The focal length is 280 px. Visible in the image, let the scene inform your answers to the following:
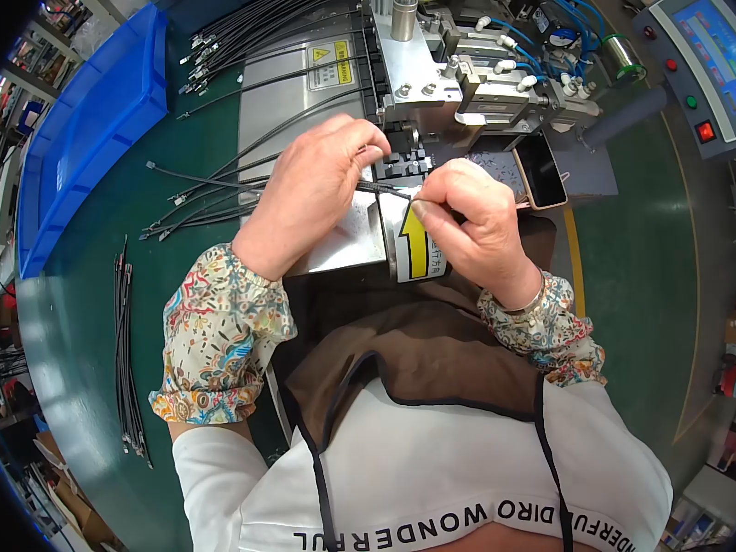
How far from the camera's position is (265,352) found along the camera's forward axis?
0.28 meters

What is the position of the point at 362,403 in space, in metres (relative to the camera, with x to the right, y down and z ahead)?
(-0.006, 0.100, 0.207)

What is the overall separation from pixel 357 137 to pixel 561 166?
0.41 m

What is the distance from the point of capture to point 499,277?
20.1 centimetres

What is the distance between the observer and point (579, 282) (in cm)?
109.0

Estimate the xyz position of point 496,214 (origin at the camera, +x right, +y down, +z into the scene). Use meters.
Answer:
(0.088, -0.043, 0.177)

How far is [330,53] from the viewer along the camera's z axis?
267mm

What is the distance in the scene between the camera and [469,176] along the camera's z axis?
7.35 inches

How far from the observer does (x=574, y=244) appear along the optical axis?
1072 millimetres

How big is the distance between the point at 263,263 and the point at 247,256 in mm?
13

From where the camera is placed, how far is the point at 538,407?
0.560 feet

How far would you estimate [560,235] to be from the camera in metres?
1.09

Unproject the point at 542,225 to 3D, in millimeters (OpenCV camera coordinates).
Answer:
(387, -112, 536)

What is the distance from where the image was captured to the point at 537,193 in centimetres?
62.6

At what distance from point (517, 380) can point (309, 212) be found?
0.21 meters
